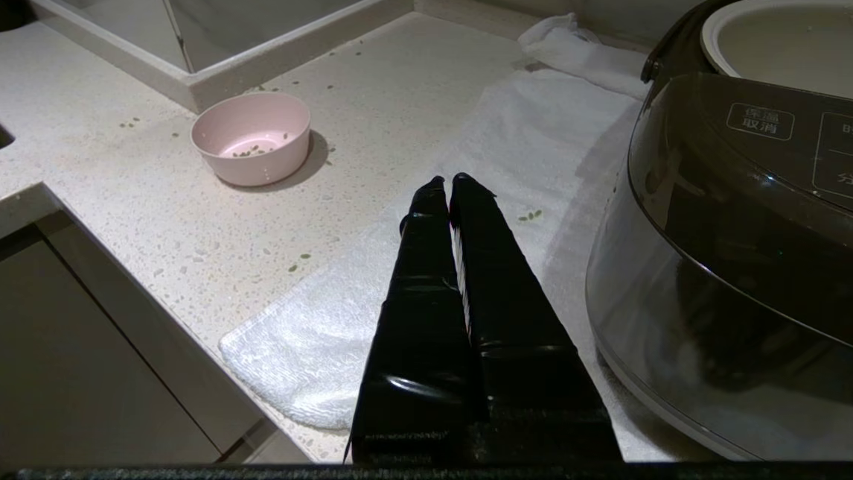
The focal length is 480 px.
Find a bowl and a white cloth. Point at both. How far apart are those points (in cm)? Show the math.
Bowl: at (250, 130), depth ≈ 53.4 cm
White cloth: at (541, 145), depth ≈ 50.5 cm
Gap across the image ≈ 32.1 cm
Depth gap = 53.4 - 50.5 = 2.9 cm
Straight-line distance = √(gap across the image² + depth gap²) = √(32.1² + 2.9²) = 32.2 cm
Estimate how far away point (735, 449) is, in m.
0.231
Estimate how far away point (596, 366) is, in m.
0.317
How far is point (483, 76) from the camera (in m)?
0.628
